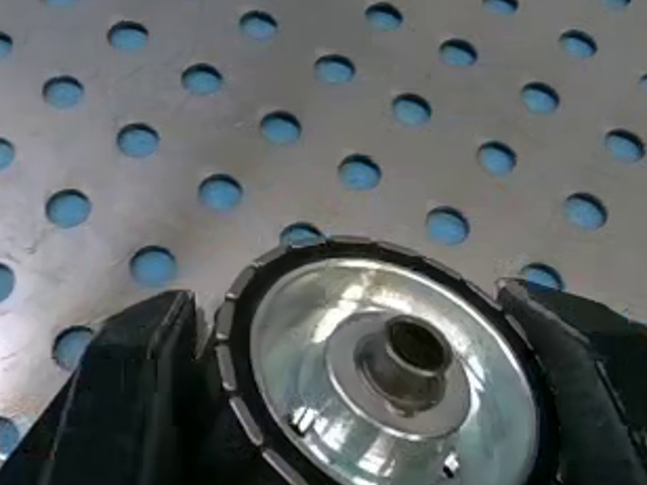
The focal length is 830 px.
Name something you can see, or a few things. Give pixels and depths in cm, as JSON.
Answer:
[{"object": "roller", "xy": [379, 435], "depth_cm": 7.6}]

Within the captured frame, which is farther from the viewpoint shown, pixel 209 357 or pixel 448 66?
pixel 448 66

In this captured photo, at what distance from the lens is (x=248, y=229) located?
0.398ft

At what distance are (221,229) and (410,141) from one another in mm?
34

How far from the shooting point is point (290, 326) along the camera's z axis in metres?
0.084

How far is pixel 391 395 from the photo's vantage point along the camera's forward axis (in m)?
0.078

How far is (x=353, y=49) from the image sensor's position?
0.142m

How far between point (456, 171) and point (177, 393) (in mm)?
67

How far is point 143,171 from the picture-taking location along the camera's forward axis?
0.407 ft

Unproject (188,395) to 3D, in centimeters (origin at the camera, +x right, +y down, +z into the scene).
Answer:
(-1.4, 1.6, 8.5)

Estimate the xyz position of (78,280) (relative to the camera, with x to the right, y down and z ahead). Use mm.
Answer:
(-34, 5, 113)

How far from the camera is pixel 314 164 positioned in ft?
0.424

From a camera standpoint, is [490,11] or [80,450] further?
[490,11]

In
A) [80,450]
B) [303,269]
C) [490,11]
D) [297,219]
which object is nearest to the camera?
[80,450]

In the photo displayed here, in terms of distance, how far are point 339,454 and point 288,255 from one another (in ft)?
0.075

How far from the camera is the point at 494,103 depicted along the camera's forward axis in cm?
14.0

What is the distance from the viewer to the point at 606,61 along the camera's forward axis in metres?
0.149
